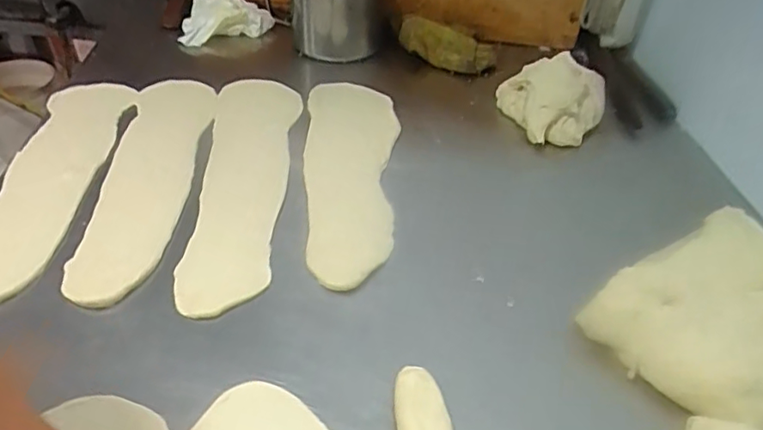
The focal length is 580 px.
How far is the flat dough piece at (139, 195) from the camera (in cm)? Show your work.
Edges: (192, 80), (92, 308)
Actual size ≈ 26.3 cm
Size in the image = √((192 − 92)² + (308 − 80)²) = 249 px
Distance = focal length × actual size / size in the image = 580 × 26.3 / 249 = 61.3 cm
